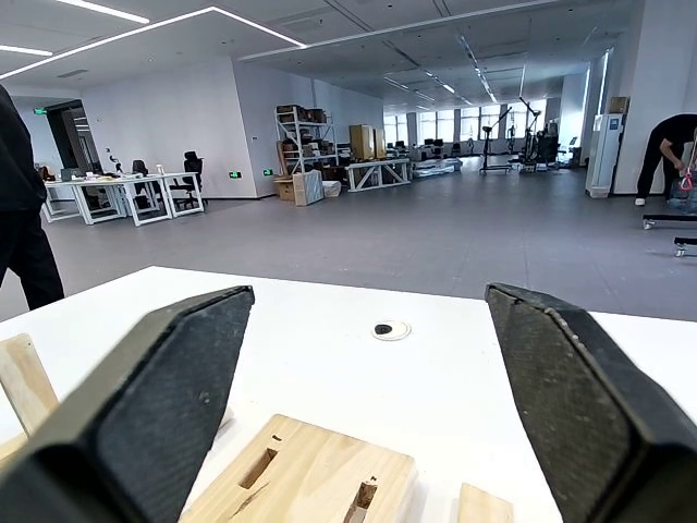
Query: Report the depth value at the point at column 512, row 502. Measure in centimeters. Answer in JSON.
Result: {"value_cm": 24.4}
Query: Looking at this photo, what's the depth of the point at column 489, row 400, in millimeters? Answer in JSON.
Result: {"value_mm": 341}
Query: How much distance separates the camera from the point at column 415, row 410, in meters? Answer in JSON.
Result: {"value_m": 0.336}
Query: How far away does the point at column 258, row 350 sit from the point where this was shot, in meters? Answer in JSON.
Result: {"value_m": 0.460}
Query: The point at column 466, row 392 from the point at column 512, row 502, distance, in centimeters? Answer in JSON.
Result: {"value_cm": 11.8}
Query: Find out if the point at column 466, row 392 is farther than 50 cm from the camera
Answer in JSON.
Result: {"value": false}
